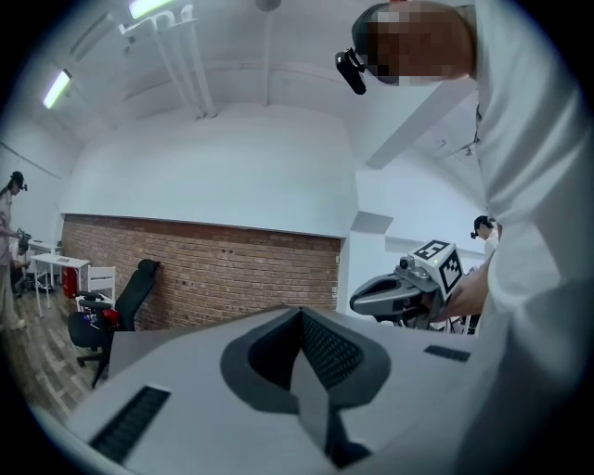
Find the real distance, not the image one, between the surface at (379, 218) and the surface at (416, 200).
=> About 990 mm apart.
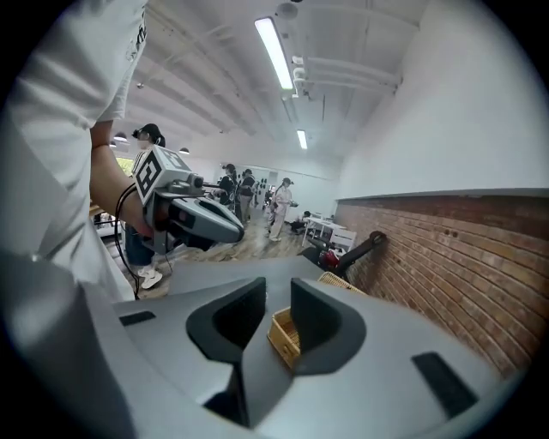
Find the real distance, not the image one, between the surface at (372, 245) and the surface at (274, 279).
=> About 1122 mm apart.
